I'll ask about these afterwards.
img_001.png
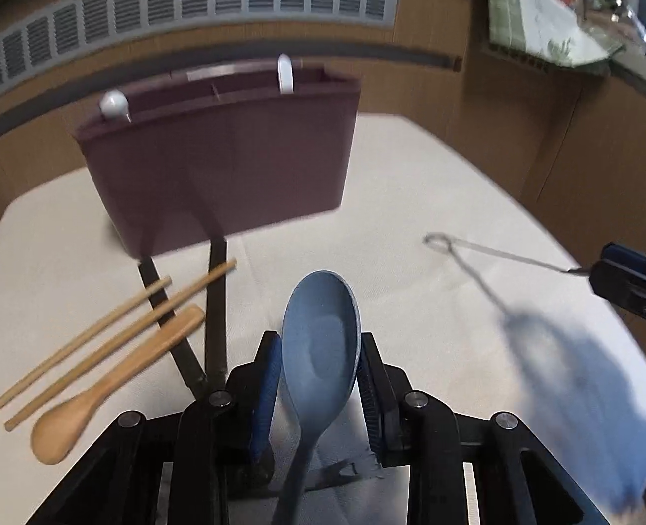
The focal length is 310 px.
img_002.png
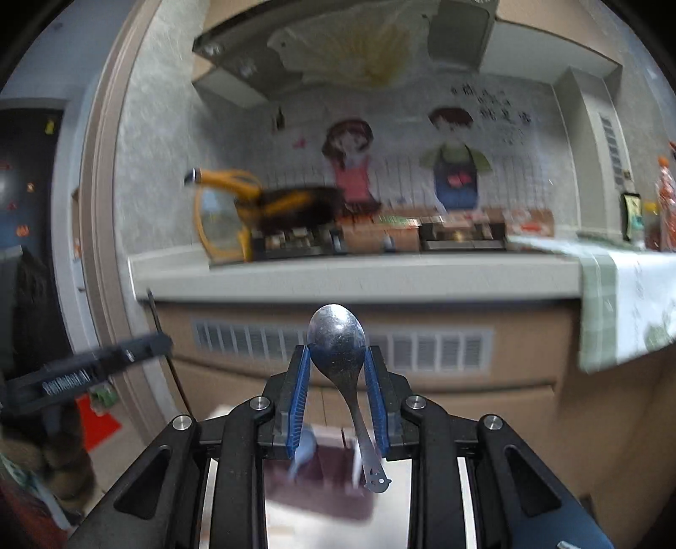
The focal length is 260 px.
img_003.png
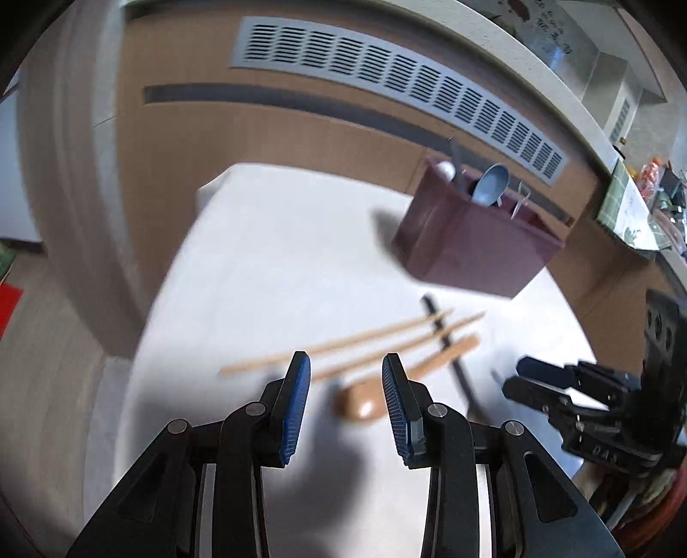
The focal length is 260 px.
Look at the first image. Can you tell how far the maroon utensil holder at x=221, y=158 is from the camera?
It's roughly 16.9 centimetres from the lens.
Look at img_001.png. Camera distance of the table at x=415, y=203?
It's 26.3 centimetres away.
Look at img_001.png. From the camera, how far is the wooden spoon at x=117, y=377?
I'd say 13.0 centimetres.
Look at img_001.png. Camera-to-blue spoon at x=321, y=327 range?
12.0 centimetres.
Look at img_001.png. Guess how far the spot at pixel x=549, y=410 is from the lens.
13.4 centimetres or so.
